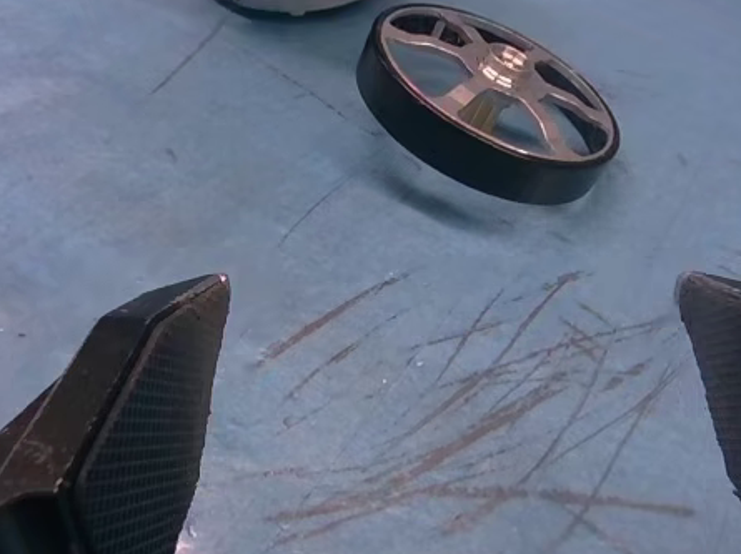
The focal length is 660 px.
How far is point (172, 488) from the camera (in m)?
0.081
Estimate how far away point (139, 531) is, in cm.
7.1
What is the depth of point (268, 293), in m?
0.171
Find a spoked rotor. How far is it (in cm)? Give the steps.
Pixel: (522, 128)
Opposite edges: (365, 45), (604, 164)
Size in the image = √((604 - 365)² + (164 - 45)²) = 267 px
Actual size ≈ 7.8 cm
Distance from the camera = focal length · actual size / size in the image = 660 · 7.8 / 267 = 19.3 cm
